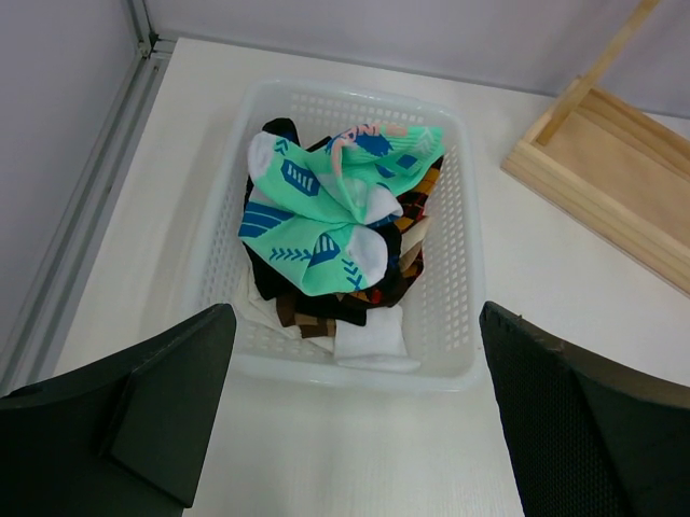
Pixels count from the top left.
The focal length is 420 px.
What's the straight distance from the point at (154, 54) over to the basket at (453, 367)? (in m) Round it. Around 0.65 m.
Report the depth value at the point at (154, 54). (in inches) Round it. Around 26 in.
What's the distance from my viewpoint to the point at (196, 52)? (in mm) Around 656 mm.
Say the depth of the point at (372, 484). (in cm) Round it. Around 39 cm.
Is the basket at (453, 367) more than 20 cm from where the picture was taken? Yes.
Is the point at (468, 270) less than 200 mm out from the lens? No.
